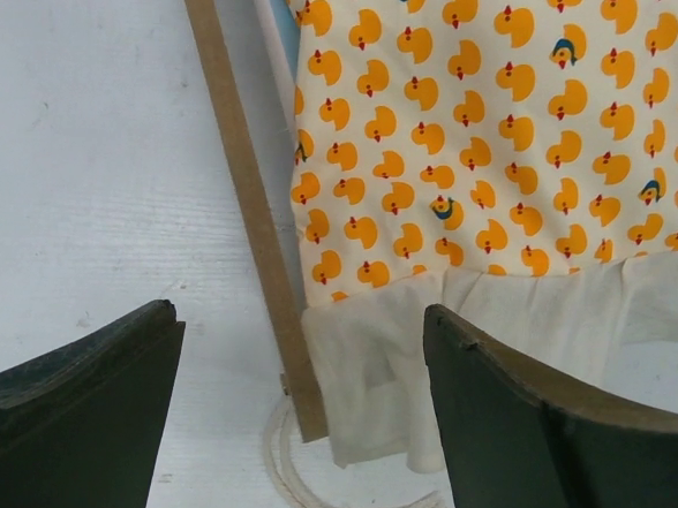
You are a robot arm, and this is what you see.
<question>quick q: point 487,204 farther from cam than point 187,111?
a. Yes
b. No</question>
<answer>b.</answer>
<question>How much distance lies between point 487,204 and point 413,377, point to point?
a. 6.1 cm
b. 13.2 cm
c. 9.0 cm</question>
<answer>c.</answer>
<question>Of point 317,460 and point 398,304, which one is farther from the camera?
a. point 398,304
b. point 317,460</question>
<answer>b.</answer>
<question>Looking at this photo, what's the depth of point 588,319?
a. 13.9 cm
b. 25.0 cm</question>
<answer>b.</answer>
